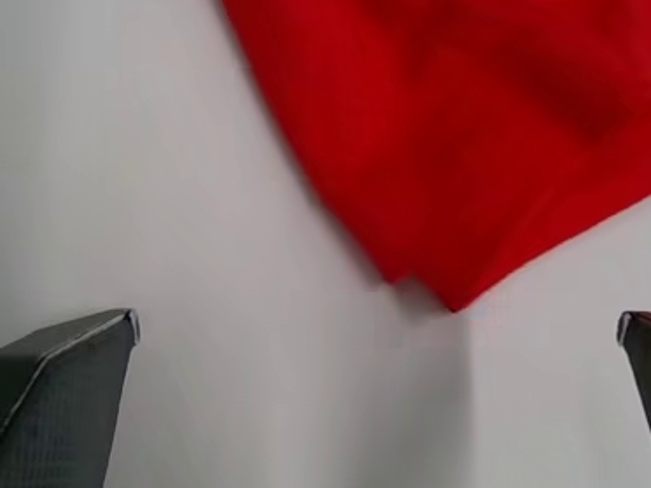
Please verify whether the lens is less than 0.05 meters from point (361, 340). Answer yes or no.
No

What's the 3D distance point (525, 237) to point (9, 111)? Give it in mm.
About 88 millimeters.

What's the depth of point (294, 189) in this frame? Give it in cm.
Approximately 11.3 centimeters.

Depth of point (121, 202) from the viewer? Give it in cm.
It's roughly 10.3 centimeters from the lens.

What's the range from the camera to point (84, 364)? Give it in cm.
8.0 centimeters from the camera.

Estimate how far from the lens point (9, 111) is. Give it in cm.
That's 10.0 centimeters.

